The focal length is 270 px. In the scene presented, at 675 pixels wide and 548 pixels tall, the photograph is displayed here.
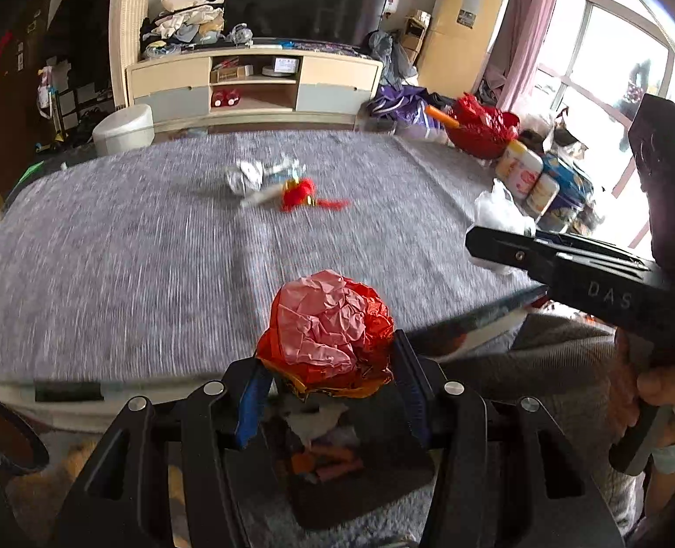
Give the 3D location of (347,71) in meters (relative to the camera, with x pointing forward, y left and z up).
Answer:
(1.221, -0.059, 1.153)

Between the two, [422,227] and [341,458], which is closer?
[422,227]

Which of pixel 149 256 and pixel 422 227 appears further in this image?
pixel 422 227

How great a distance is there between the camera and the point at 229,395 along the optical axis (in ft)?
0.240

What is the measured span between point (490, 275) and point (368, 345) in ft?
0.840

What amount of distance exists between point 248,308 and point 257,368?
12.6cm

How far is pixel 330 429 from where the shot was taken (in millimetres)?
454

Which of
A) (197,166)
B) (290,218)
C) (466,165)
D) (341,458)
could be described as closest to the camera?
(290,218)

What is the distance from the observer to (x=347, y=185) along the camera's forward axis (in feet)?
1.140

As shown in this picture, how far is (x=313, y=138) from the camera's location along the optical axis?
42.6cm

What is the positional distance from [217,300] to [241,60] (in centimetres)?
158.9

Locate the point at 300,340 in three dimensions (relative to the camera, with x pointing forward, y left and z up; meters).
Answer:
(0.091, 0.013, -0.023)

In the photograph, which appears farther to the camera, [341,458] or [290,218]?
[341,458]

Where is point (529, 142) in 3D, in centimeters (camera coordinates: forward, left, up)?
(50.5, -50.0, 33.8)

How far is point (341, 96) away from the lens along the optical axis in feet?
4.410

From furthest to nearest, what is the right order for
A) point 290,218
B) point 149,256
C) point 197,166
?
point 197,166, point 290,218, point 149,256

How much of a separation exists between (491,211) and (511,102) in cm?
191.9

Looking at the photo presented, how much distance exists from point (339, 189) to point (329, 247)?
0.110 meters

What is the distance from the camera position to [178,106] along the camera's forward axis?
1069 mm

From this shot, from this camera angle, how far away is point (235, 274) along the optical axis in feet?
0.733

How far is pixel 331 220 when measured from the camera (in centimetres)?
29.4

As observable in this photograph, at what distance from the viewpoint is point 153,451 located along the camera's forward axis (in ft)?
0.161

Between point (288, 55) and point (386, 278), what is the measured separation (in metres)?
1.513
